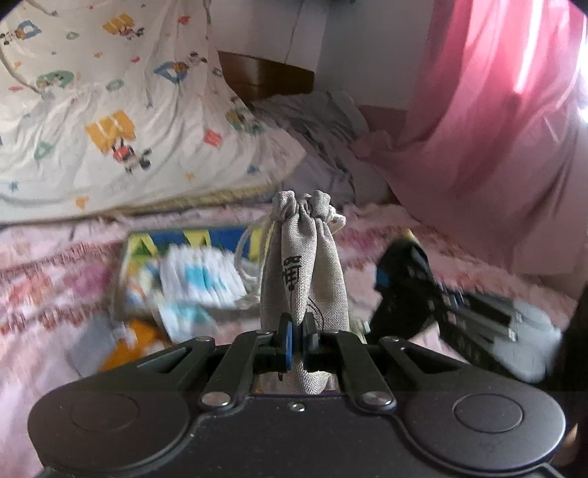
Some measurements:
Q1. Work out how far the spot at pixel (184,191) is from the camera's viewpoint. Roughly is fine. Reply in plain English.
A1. In this image, the depth of the spot at pixel (184,191) is roughly 57 centimeters.

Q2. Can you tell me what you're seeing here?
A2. A black gripper holds a pale drawstring pouch above a bed with a floral sheet, with a colourful box and other items behind it, a second black gripper on the right, and a pink curtain beyond.

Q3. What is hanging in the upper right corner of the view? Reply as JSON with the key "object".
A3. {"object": "pink curtain"}

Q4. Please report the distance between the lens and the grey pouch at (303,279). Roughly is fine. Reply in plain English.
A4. The camera sees the grey pouch at (303,279) at a depth of 14 centimeters.

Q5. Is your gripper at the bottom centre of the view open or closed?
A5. Closed

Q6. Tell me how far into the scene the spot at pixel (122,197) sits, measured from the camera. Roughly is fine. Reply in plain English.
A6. Measured from the camera, the spot at pixel (122,197) is 50 centimeters away.

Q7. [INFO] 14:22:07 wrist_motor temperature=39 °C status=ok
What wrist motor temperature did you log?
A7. 39 °C

